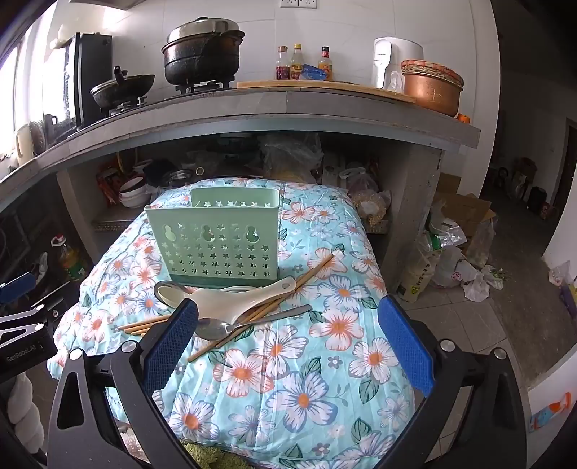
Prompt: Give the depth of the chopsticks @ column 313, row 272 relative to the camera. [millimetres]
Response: About 352 millimeters

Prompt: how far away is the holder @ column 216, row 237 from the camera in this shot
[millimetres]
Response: About 285 millimeters

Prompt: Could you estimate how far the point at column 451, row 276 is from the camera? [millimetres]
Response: About 852 millimeters

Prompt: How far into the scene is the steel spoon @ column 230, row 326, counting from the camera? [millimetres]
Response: About 271 millimeters

